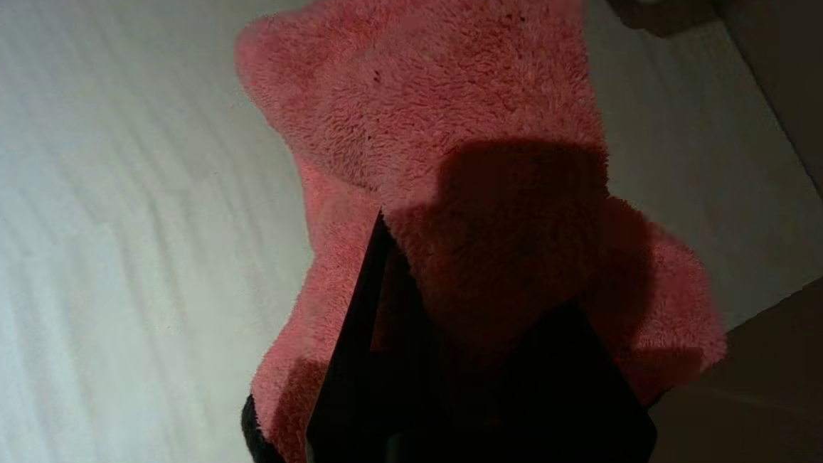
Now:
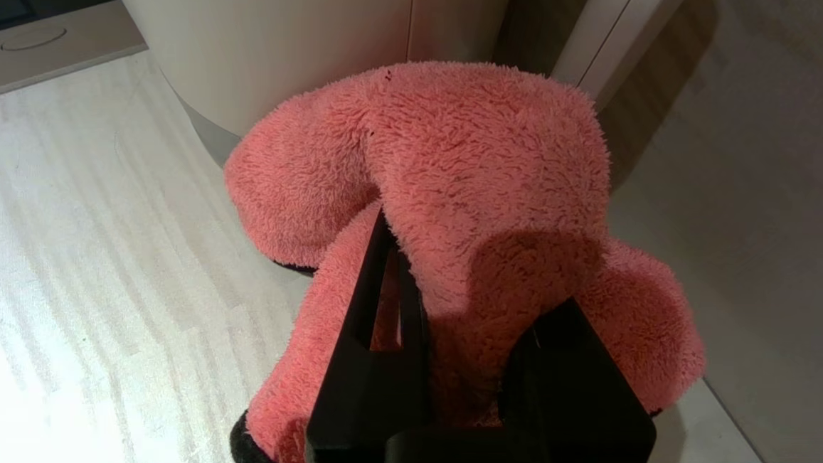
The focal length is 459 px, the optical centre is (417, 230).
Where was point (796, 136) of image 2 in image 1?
out of view
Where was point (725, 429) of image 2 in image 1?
[802, 179]
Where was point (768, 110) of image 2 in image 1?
out of view
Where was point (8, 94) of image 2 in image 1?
out of view
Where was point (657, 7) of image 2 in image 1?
out of view
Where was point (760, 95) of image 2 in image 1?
out of view
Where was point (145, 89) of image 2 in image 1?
out of view
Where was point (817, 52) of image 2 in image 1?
out of view
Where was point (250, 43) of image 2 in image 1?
out of view
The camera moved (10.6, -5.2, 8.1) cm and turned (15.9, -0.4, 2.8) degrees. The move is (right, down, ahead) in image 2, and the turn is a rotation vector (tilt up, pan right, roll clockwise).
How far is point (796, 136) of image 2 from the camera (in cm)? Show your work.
Same point in image 1: out of view, so can't triangulate
Depth ≈ 12.1 cm
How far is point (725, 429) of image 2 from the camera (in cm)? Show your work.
Same point in image 1: (802, 179)
Lens distortion: small
With the camera's turn undone = (802, 179) rotated by (-15.9, 0.4, -2.8) degrees = (808, 288)
Shift in y = 288 − 429 = -141 px
Pixels from centre = 288 − 230 = 58 px
Depth = (focal length × move down − pixels from centre × move ahead) ÷ shift = (459 × (-5.2) − 58 × 8.1) ÷ (-141) = (-2386.8 − 469.8) ÷ (-141) = -2856.6 ÷ (-141) = 20.3 cm
